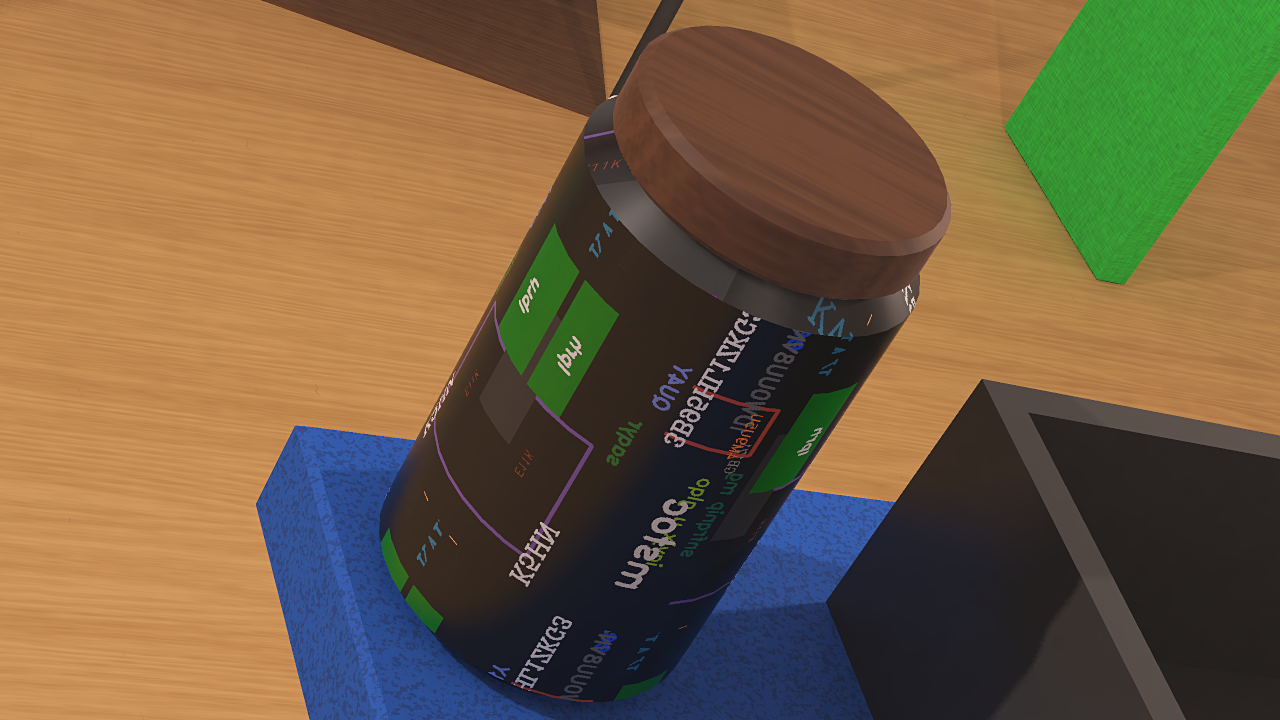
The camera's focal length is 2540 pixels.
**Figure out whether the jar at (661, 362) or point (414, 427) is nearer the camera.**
jar at (661, 362)

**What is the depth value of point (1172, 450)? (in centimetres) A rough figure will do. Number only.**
59

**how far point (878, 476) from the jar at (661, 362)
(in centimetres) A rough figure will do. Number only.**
182

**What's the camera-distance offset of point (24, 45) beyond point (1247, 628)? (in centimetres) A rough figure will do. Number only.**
156

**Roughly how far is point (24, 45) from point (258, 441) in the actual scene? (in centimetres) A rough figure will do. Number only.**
48

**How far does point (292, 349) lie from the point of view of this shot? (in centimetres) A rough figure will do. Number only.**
205

